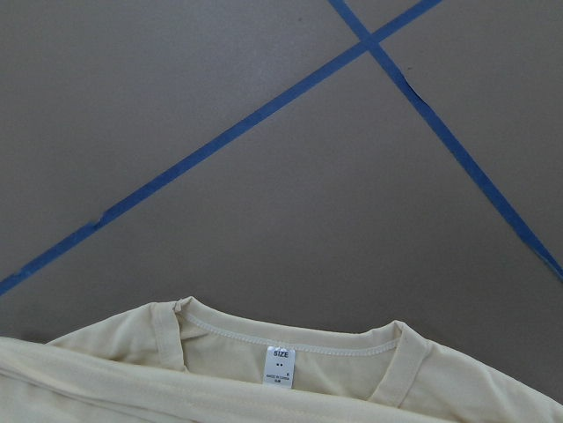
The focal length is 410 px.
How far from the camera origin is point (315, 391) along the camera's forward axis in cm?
28.5

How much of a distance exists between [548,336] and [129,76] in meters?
0.380

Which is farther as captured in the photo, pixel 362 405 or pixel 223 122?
pixel 223 122

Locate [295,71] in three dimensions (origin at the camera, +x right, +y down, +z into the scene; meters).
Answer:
(0.010, -0.114, 0.334)

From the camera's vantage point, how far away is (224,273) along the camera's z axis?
0.309 metres

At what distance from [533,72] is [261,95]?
212 mm

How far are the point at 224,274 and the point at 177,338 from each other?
0.192 feet

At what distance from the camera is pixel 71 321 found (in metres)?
0.312

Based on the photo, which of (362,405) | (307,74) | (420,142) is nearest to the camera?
(362,405)

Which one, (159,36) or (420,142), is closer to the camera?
(420,142)

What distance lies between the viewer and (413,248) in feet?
0.975

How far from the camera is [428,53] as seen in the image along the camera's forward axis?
325 mm

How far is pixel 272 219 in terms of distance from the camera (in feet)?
1.027

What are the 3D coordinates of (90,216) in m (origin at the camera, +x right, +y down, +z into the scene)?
(-0.156, 0.005, 0.330)

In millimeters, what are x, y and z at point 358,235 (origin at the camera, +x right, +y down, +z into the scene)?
(57, 19, 304)

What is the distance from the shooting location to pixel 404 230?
30.0 centimetres

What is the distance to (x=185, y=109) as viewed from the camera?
1.113ft

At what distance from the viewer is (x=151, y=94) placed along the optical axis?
0.345m

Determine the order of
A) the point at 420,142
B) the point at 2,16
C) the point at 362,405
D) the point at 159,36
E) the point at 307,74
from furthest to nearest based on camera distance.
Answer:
the point at 2,16
the point at 159,36
the point at 307,74
the point at 420,142
the point at 362,405

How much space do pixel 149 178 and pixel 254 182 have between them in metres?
0.087

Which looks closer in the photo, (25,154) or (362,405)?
(362,405)

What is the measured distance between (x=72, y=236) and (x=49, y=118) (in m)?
0.109

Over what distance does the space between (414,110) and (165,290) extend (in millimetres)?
237
